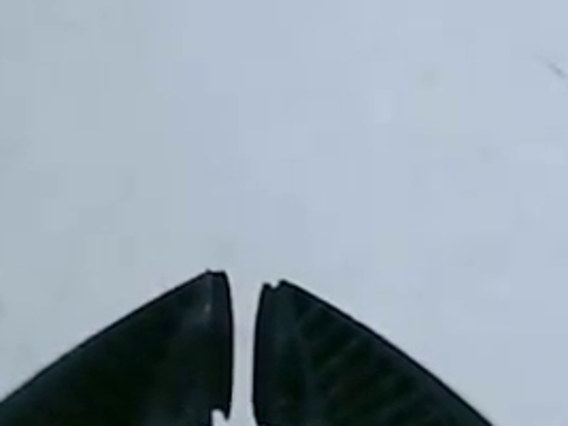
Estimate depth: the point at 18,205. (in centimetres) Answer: 32.4cm
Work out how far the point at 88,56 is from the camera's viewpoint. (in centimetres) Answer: 36.3cm
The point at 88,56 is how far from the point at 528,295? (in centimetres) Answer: 18.6cm
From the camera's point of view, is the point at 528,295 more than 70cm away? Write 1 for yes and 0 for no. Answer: 0
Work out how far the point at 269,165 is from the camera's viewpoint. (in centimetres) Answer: 32.4cm
